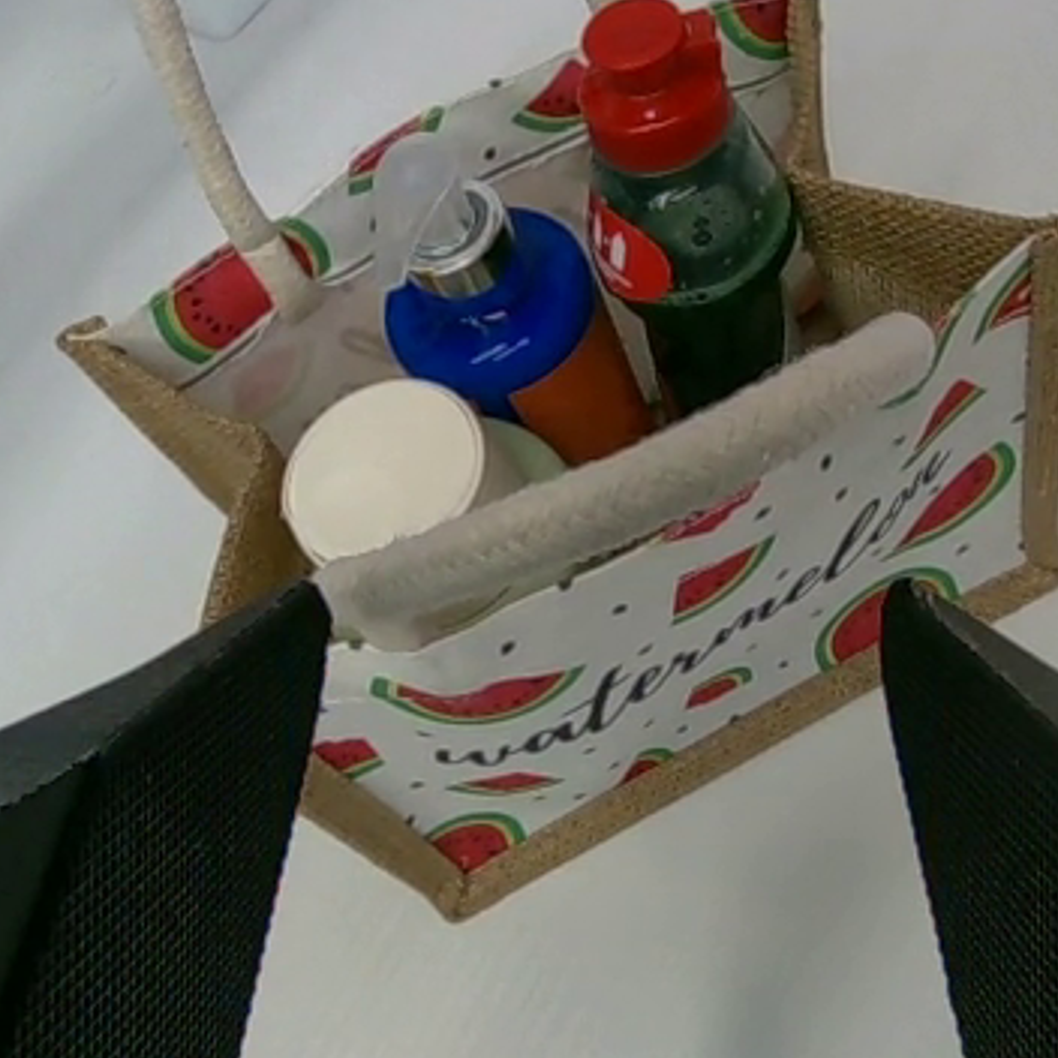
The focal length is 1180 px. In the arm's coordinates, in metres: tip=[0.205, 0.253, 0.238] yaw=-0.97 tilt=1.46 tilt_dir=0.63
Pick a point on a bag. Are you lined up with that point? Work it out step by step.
Bag: pixel (731, 548)
Going straight down, the gripper lands at: (816, 932)
Gap right in the picture ~ 0.002 m
Gap up in the picture ~ 0.054 m
Picture right, in the arm's axes = (cos(yaw), sin(yaw)) = (cos(-0.97), sin(-0.97)) = (0.565, -0.825)
Picture up, in the arm's axes = (-sin(yaw), cos(yaw)) = (0.825, 0.565)
Move = gap right * picture right + gap up * picture up = 0.002 * (0.565, -0.825) + 0.054 * (0.825, 0.565) = (0.046, 0.029) m
New position = tip + move = (0.205, 0.253) + (0.046, 0.029) = (0.251, 0.282) m
Length of the move = sqrt(0.046**2 + 0.029**2) = 0.054 m
Lined up (within 0.02 m)? 0.054 >= 0.02, so no
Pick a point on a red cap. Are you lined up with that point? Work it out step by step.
Red cap: pixel (656, 106)
Going straight down, the gripper lands at: (816, 932)
Gap right in the picture ~ 0.002 m
Gap up in the picture ~ 0.122 m
Picture right, in the arm's axes = (cos(yaw), sin(yaw)) = (cos(-0.97), sin(-0.97)) = (0.565, -0.825)
Picture up, in the arm's axes = (-sin(yaw), cos(yaw)) = (0.825, 0.565)
Move = gap right * picture right + gap up * picture up = 0.002 * (0.565, -0.825) + 0.122 * (0.825, 0.565) = (0.102, 0.067) m
New position = tip + move = (0.205, 0.253) + (0.102, 0.067) = (0.307, 0.320) m
Length of the move = sqrt(0.102**2 + 0.067**2) = 0.122 m
Lined up (within 0.02 m)? 0.122 >= 0.02, so no
